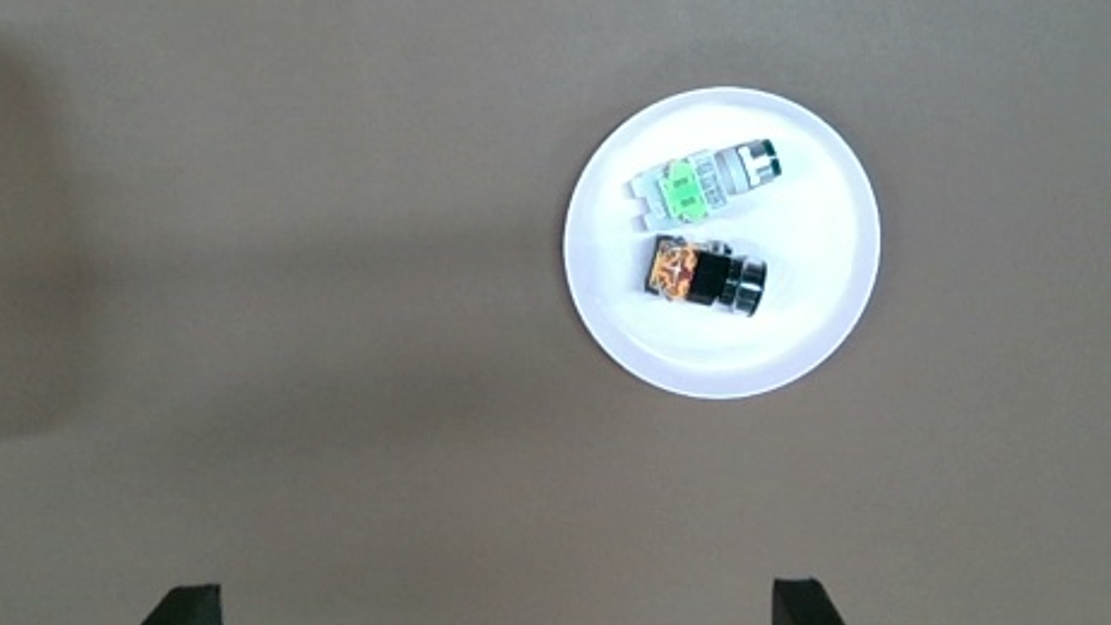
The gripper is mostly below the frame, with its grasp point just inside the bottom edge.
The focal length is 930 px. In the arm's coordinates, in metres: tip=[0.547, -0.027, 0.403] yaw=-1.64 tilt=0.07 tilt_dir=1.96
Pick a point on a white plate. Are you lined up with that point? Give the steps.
White plate: pixel (811, 222)
Going straight down, the gripper lands at: (572, 266)
Gap right in the picture: about 0.143 m
Gap up in the picture: about 0.023 m
Picture right, in the arm's axes = (cos(yaw), sin(yaw)) = (cos(-1.64), sin(-1.64)) = (-0.069, -0.998)
Picture up, in the arm's axes = (-sin(yaw), cos(yaw)) = (0.998, -0.069)
Move = gap right * picture right + gap up * picture up = 0.143 * (-0.069, -0.998) + 0.023 * (0.998, -0.069) = (0.013, -0.144) m
Target = tip + move = (0.547, -0.027) + (0.013, -0.144) = (0.560, -0.171) m
Length of the move = sqrt(0.013^2 + (-0.144)^2) = 0.145 m
Lined up (within 0.02 m)? 0.145 >= 0.02, so no
